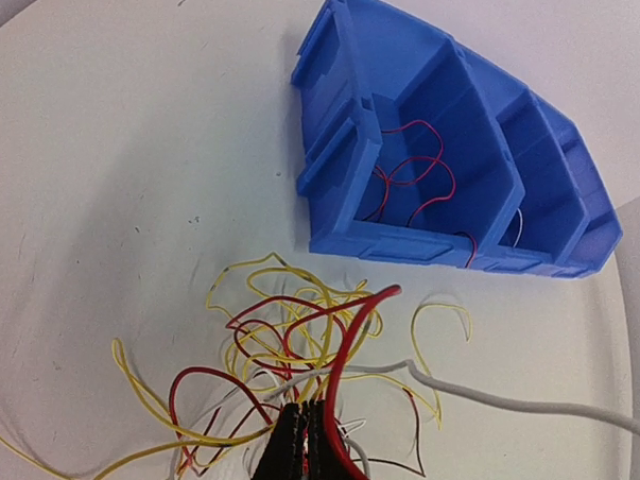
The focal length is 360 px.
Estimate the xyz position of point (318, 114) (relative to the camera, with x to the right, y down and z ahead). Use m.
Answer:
(0.000, -0.109, 0.301)

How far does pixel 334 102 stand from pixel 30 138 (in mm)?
246

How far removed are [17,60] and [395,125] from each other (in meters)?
0.410

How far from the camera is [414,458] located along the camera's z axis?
25.3 centimetres

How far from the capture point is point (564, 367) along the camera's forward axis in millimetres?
391

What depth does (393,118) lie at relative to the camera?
0.402 m

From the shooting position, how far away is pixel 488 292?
36.8cm

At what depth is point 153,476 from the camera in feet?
0.565

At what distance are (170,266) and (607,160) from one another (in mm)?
836

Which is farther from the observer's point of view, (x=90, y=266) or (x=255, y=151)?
(x=255, y=151)

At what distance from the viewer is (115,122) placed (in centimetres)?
25.1

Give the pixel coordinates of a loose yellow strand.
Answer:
(413, 326)

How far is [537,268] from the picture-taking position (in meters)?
0.361

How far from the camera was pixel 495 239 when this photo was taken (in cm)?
28.9

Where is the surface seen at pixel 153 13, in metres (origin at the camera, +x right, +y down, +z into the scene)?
(-0.184, -0.252, 0.318)

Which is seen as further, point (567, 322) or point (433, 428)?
point (567, 322)

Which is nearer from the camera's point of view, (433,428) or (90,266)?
(90,266)

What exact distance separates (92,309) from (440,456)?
0.968 ft
